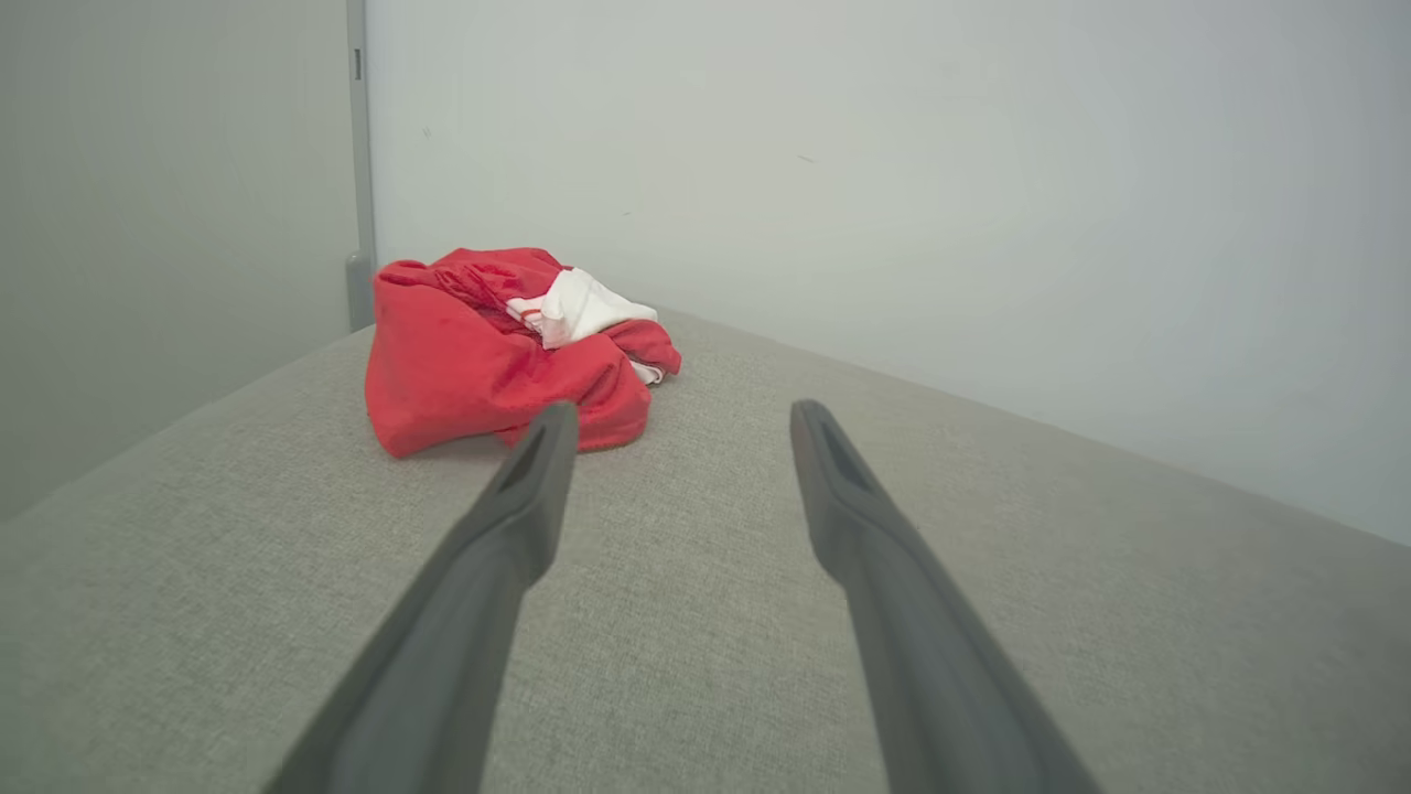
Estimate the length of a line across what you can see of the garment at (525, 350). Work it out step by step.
Real span: about 18.8 cm
Endpoints: (369, 355), (672, 346)
Span in the image = sqrt((672 - 369)^2 + (355 - 346)^2) = 303 px
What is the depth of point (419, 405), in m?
0.269
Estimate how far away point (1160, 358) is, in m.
0.610
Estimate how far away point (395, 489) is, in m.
0.268
